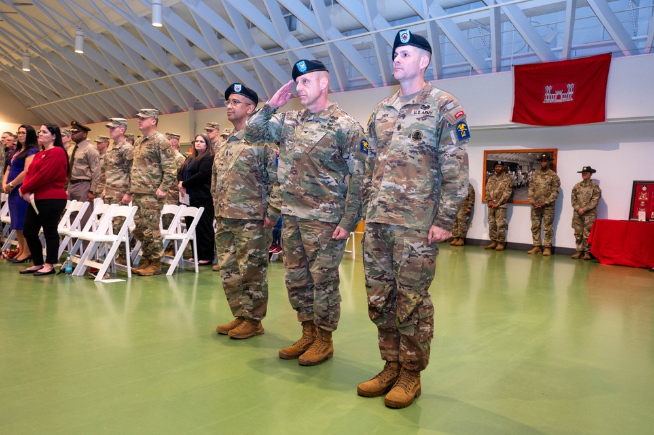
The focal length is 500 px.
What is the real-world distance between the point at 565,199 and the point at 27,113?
2561cm

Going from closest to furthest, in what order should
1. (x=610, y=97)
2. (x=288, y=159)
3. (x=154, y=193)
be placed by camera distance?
(x=288, y=159), (x=154, y=193), (x=610, y=97)

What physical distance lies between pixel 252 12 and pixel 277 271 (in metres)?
7.58

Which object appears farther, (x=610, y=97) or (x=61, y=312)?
(x=610, y=97)

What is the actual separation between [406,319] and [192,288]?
130 inches

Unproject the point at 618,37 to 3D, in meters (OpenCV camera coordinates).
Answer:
(5.00, -3.09, 8.67)

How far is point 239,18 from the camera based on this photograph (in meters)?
12.5

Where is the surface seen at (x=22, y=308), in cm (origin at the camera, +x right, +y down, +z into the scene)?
(-247, 74, 410)

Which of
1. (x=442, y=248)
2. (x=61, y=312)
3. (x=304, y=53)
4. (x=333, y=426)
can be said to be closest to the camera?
(x=333, y=426)

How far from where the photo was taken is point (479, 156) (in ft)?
36.9

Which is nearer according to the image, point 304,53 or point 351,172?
point 351,172

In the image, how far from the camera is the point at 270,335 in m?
3.67

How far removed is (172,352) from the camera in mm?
3168

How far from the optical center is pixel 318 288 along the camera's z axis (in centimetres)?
302

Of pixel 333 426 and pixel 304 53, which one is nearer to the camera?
pixel 333 426

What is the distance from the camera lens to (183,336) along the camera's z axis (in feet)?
11.6

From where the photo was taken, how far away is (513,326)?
13.6 ft

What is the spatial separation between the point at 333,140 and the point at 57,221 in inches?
154

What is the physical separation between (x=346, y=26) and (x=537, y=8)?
14.6 feet

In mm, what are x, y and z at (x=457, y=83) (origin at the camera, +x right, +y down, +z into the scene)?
(2828, -2913, 10961)

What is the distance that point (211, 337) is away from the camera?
3.55 meters

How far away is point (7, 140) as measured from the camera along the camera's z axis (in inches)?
347

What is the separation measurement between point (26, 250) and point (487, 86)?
8808 mm
